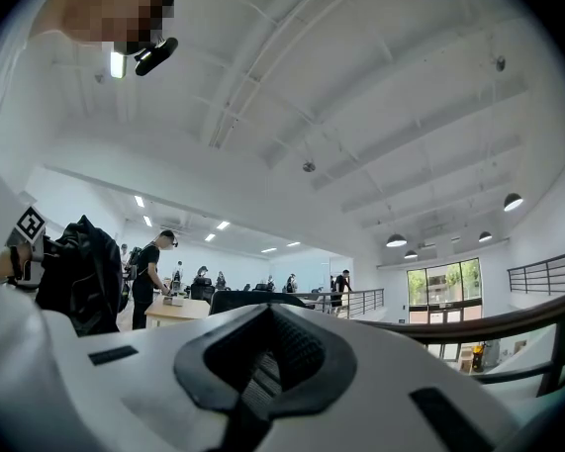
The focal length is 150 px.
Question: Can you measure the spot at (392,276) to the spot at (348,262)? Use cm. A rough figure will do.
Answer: ~311 cm

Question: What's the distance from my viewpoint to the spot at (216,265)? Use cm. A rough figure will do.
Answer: ~541 cm

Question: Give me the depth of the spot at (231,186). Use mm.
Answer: ~2474 mm

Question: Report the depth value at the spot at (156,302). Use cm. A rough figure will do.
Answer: ~145 cm

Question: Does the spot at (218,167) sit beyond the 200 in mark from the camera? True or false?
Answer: false

